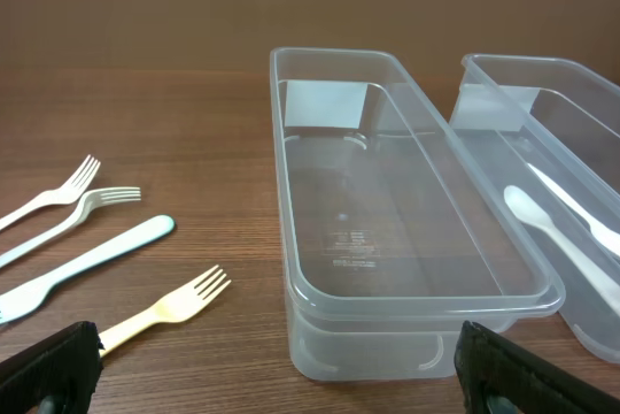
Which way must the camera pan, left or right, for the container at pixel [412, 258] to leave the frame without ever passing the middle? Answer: Left
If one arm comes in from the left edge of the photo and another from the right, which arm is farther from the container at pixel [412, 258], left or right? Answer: Left
